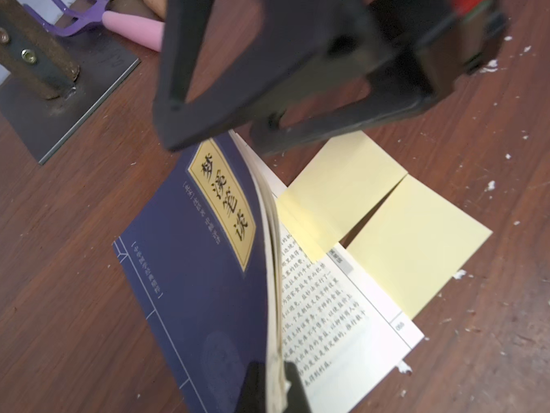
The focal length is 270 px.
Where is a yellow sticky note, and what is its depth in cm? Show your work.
Position in the image: (419, 238)
Edges: (377, 282), (450, 203)
Span in the image = √((450 - 377)² + (282 - 203)²) = 108 px
Real span ≈ 6.6 cm
Depth = focal length · real span / span in the image = 270 · 6.6 / 108 = 16.5 cm
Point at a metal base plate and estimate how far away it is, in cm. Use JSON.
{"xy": [45, 121], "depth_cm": 28.5}
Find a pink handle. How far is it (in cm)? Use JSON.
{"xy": [140, 29], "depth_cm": 27.2}
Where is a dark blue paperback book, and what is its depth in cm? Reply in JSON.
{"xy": [189, 249], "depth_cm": 20.0}
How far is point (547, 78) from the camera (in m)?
0.183
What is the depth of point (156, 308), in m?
0.195
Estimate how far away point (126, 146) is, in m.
0.252
